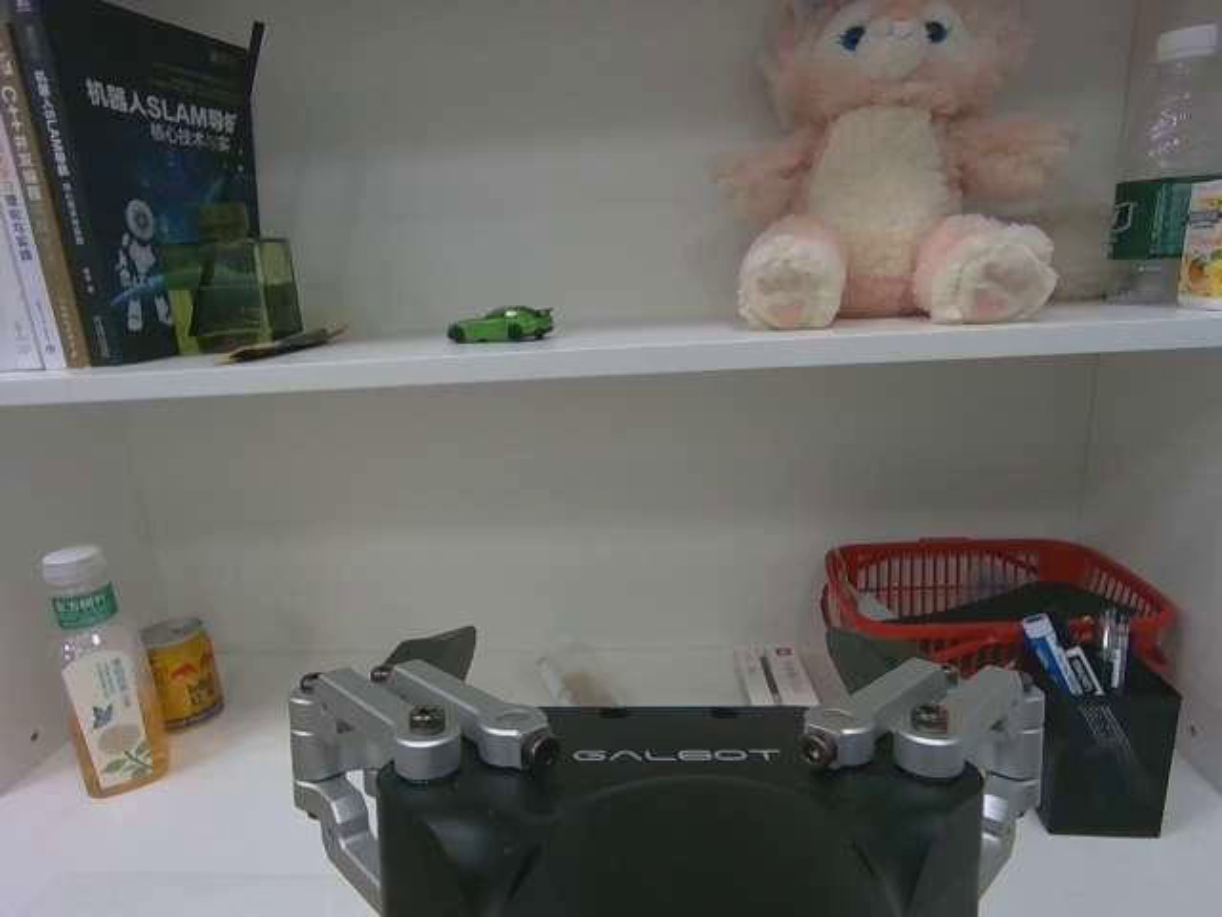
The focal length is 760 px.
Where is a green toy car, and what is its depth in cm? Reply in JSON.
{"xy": [503, 323], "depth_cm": 54.3}
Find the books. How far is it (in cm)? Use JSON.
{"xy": [146, 180], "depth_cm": 58.2}
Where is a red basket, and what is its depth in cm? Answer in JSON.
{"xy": [995, 585], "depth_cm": 73.2}
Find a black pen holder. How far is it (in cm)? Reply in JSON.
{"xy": [1098, 744], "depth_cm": 49.4}
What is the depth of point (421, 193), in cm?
69.0
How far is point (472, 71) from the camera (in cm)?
65.7
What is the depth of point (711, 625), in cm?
78.2
